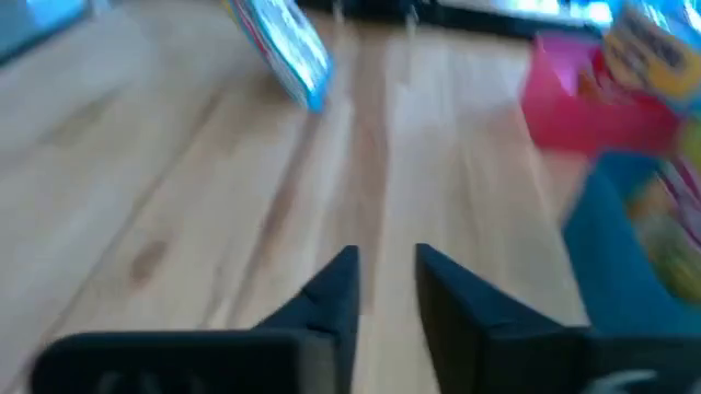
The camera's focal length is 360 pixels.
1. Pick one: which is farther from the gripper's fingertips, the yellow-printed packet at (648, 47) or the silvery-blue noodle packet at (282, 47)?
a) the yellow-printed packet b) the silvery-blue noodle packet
a
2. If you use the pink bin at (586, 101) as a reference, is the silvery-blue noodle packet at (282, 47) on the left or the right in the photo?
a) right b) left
b
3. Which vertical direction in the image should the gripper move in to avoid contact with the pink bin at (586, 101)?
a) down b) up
a
